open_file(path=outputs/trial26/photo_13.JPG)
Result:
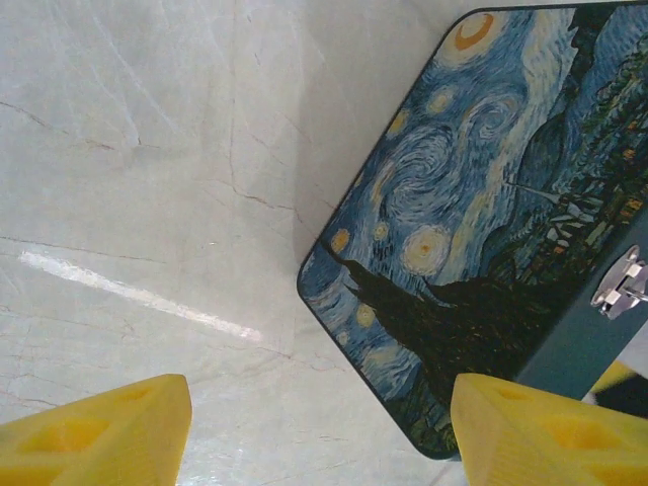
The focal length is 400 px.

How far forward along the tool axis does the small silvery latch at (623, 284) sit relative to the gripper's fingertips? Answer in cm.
4.2 cm
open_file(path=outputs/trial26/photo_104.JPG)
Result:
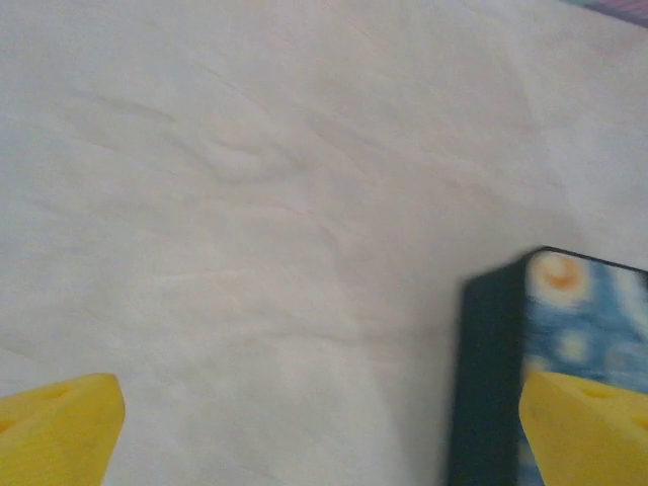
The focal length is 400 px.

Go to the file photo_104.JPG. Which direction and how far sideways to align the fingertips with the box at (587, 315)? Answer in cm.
Right by 13.6 cm
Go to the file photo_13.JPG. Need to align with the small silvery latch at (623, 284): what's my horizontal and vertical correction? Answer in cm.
Right by 10.0 cm, then up by 0.4 cm
